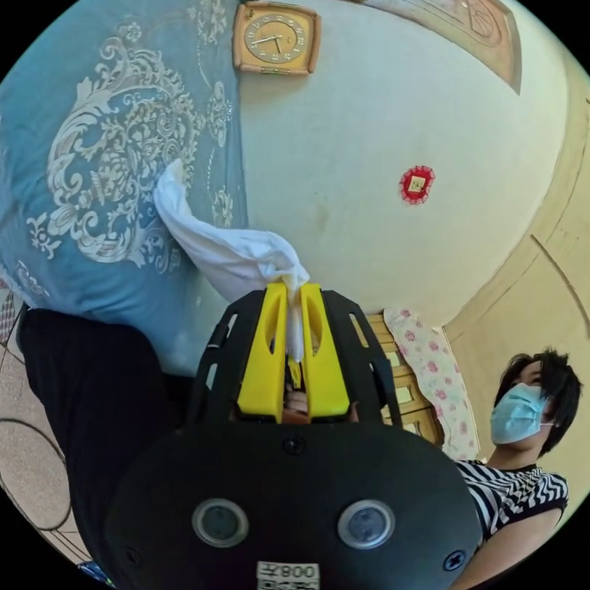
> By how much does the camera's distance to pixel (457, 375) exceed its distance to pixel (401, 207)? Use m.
0.447 metres.
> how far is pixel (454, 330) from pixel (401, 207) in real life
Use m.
2.394 metres.
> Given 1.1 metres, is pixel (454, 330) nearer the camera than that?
Nope.
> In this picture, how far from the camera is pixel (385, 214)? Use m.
1.197 metres.
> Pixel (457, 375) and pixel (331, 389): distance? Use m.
2.399 metres.
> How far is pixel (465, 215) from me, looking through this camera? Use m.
1.159 metres.
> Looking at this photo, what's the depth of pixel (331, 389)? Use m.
0.068 metres.
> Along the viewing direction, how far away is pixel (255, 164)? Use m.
0.912 metres.
